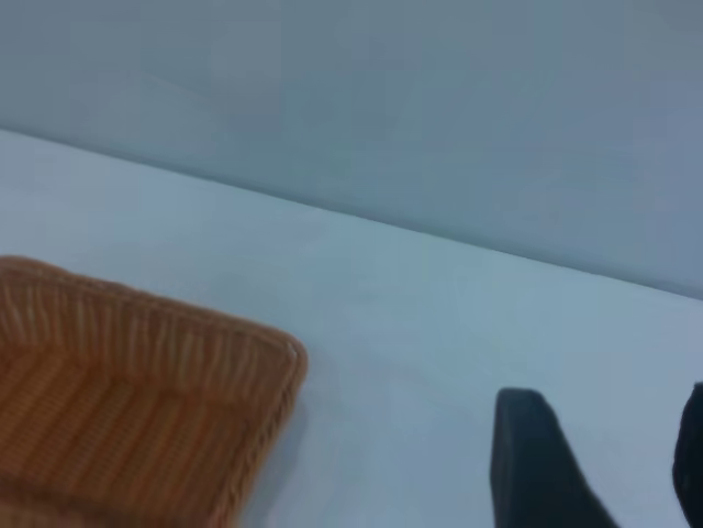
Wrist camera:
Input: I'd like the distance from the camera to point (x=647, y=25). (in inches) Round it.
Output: Point (x=647, y=25) has a depth from the camera of 22 in.
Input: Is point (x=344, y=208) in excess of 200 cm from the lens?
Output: No.
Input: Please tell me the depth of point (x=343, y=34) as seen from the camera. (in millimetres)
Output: In this image, the depth of point (x=343, y=34) is roughly 638 mm.
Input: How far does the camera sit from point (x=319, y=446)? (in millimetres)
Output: Relative to the camera, point (x=319, y=446) sits at a depth of 569 mm.
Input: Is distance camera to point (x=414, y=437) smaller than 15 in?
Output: No.
